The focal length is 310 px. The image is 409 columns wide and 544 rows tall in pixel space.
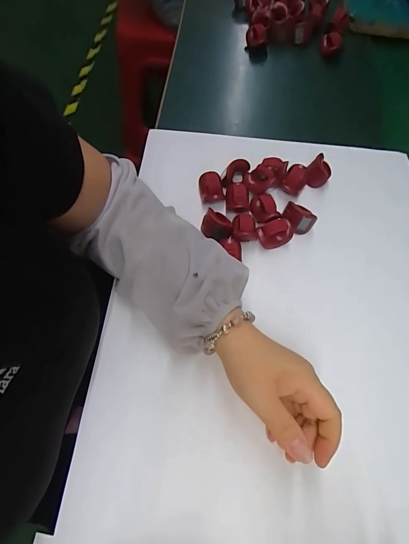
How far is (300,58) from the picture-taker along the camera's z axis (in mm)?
546

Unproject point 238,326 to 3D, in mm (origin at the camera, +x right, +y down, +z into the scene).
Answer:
(30, 49, 279)

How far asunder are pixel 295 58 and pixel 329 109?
15.6 centimetres

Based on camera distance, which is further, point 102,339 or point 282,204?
point 282,204

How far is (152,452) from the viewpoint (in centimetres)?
30.5

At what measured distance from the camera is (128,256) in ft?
0.960

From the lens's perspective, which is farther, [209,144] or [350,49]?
[350,49]

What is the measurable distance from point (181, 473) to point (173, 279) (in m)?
0.187

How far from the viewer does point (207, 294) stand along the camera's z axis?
0.910ft

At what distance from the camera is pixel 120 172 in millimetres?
315

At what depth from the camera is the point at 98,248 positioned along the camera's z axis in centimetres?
31.4

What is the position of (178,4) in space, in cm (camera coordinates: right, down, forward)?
(-7.4, -75.1, 87.2)

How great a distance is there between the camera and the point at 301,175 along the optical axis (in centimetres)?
39.3

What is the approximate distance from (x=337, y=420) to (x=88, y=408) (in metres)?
0.234

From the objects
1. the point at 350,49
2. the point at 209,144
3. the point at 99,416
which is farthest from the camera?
the point at 350,49

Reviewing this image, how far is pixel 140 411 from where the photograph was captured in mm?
319

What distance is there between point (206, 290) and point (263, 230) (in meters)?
0.126

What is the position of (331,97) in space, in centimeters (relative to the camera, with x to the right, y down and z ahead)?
(25.5, -35.2, 62.6)

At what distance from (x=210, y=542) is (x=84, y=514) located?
112mm

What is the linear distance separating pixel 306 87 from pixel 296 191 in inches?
13.35

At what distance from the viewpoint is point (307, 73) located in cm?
57.6

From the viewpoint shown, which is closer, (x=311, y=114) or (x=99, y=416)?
(x=99, y=416)

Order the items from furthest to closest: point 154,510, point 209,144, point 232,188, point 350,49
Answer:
1. point 350,49
2. point 209,144
3. point 232,188
4. point 154,510
